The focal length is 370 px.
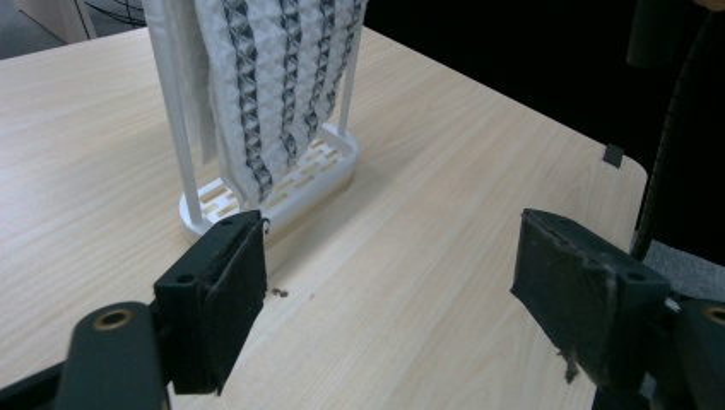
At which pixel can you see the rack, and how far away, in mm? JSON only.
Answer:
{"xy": [317, 171], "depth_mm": 327}

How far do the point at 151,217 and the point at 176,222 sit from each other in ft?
0.064

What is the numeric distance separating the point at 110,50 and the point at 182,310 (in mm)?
483

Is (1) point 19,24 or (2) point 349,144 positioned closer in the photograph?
(2) point 349,144

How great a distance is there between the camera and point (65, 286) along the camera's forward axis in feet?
0.764

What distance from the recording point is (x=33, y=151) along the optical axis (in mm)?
300

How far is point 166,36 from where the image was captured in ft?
0.503

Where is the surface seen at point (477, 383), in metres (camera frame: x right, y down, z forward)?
(0.074, 0.115, 0.239)

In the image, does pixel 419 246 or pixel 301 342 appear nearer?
pixel 301 342

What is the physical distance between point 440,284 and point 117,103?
34.8 centimetres

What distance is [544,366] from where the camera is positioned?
0.838 ft

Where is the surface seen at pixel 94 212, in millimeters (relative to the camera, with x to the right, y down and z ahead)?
(-198, 6, 273)

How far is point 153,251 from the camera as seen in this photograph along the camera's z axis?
0.260 metres

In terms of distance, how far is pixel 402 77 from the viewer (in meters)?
0.496

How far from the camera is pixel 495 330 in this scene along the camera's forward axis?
0.267 metres

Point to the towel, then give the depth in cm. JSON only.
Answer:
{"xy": [274, 77], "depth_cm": 19.7}

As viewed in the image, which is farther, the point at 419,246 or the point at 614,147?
the point at 614,147

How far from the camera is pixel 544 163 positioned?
42.1cm

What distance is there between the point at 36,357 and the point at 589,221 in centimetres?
44.2
